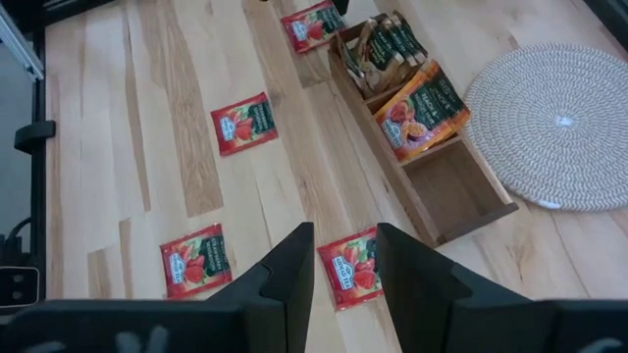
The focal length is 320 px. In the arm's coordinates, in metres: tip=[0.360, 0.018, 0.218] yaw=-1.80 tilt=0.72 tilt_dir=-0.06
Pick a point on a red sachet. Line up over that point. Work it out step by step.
Red sachet: at (350, 267)
Where the gripper would land: (358, 272)
Error right in the image ≈ -0.008 m
Error up in the image ≈ 0.005 m
Image right, in the arm's axes = (cos(yaw), sin(yaw)) = (cos(-1.80), sin(-1.80)) = (-0.227, -0.974)
Image up, in the arm's axes = (-sin(yaw), cos(yaw)) = (0.974, -0.227)
Move = error right × image right + error up × image up = -0.008 × (-0.227, -0.974) + 0.005 × (0.974, -0.227) = (0.007, 0.007) m
Goal = tip + move = (0.360, 0.018) + (0.007, 0.007) = (0.367, 0.025) m
Distance to move = √(0.007² + 0.007²) = 0.010 m
Lined up already (within 0.02 m)? 0.010 < 0.02, so yes
